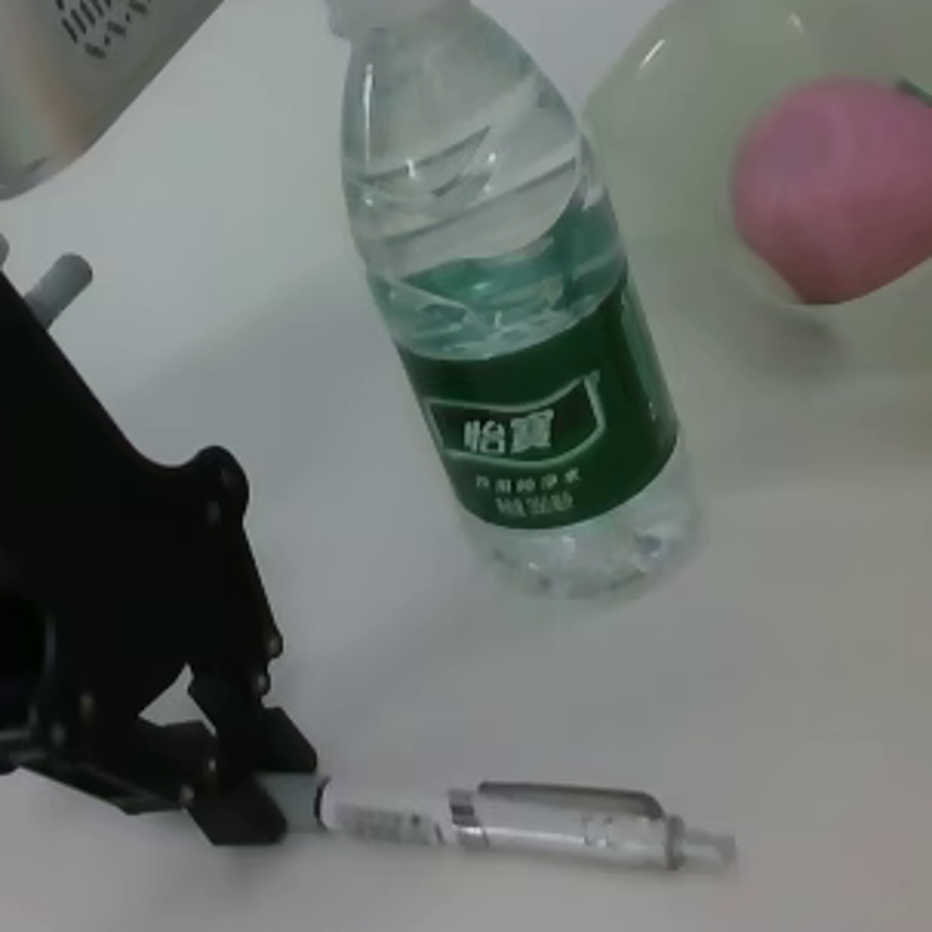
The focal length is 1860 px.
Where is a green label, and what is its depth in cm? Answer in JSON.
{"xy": [545, 426], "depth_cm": 43.1}
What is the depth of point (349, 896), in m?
0.41
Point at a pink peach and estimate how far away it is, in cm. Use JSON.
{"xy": [856, 192], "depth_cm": 49.0}
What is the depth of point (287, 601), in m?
0.50
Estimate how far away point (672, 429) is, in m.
0.46
